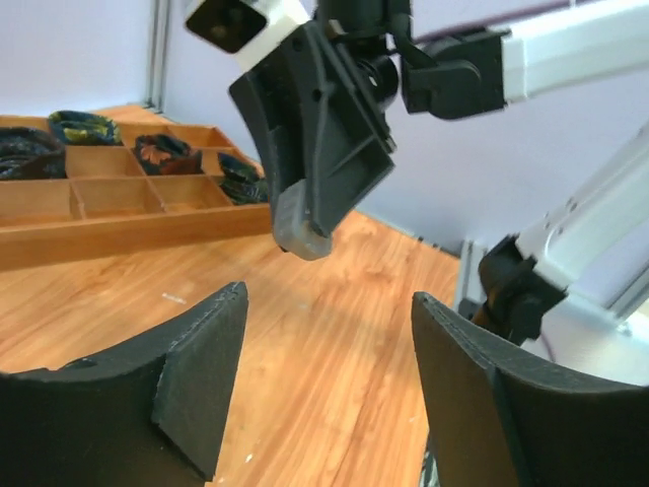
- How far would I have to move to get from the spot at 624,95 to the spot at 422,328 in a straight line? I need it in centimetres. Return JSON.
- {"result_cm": 67.1}
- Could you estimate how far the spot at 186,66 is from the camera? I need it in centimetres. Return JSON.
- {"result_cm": 82.3}
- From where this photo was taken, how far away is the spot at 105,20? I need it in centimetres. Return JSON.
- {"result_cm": 69.7}
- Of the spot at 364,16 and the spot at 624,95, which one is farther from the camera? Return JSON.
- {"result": "spot at 624,95"}
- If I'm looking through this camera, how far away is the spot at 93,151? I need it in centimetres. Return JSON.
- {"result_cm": 52.5}
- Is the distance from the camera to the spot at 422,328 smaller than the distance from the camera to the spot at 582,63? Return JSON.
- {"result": true}
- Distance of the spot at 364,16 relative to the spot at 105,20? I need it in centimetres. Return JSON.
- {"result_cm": 64.0}
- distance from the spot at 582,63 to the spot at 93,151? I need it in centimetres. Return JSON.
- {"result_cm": 55.8}
